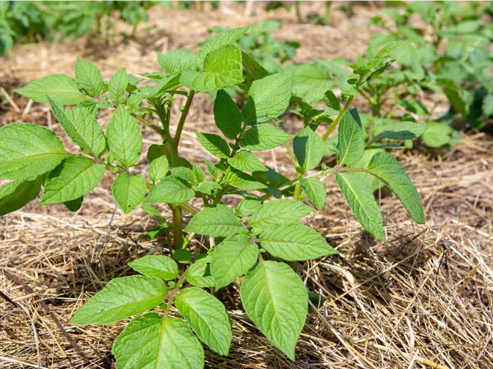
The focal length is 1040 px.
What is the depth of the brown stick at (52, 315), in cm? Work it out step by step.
Edge pixels: (4, 269), (89, 360)
Actual size ≈ 10.4 cm
Size in the image = √((89 - 4)² + (360 - 269)²) = 125 px
Depth = focal length · actual size / size in the image = 1040 · 10.4 / 125 = 86.5 cm
